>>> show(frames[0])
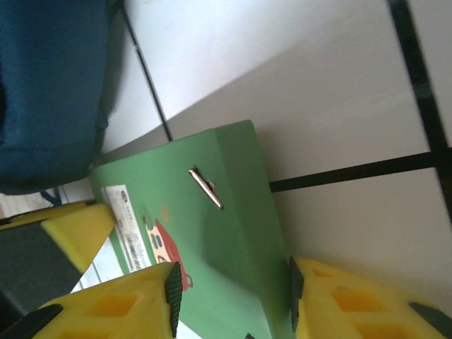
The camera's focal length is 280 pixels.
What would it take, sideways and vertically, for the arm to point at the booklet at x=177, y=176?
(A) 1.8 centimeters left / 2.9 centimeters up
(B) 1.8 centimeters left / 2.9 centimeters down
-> A
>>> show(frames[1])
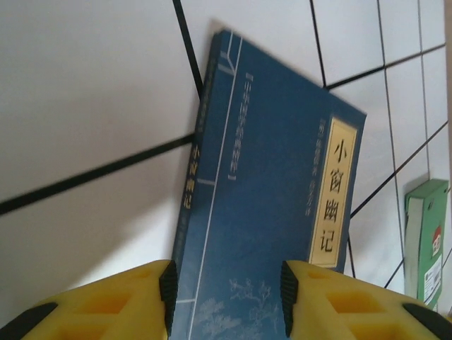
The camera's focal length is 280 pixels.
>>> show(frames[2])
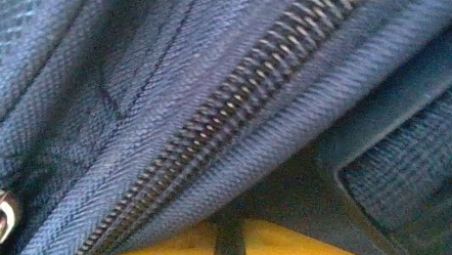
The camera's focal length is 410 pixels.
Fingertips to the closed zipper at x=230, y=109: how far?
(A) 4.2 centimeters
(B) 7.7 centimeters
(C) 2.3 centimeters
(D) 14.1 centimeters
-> A
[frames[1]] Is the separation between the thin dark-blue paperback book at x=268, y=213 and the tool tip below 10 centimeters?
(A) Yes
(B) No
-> A
